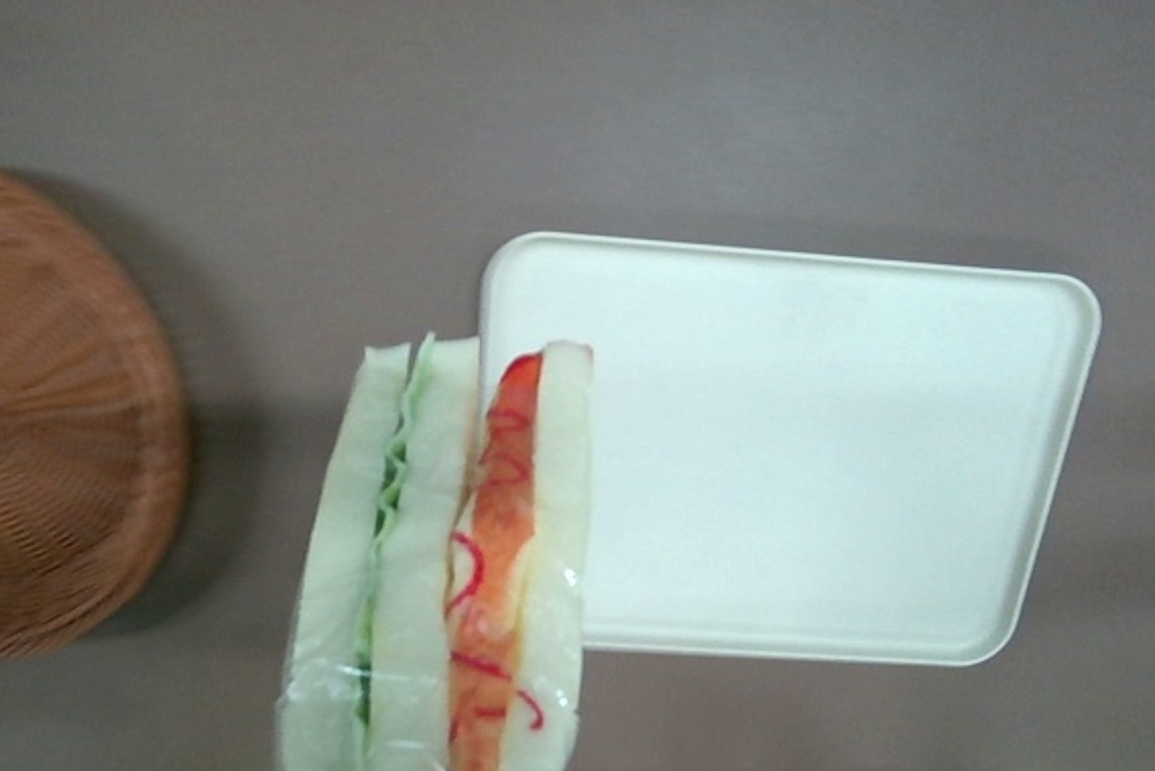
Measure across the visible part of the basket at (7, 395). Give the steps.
Physical size ≈ 26.7 cm
Opposite edges: (31, 190), (31, 651)
Size in the image = 651 - 190 = 461 px
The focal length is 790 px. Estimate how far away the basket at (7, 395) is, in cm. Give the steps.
Distance = focal length × physical size / size in the image = 790 × 26.7 / 461 = 45.8 cm
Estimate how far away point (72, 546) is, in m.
0.502
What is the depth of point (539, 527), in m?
0.149
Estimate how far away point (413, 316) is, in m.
0.482
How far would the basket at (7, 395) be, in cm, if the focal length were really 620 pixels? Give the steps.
Distance = focal length × physical size / size in the image = 620 × 26.7 / 461 = 35.9 cm
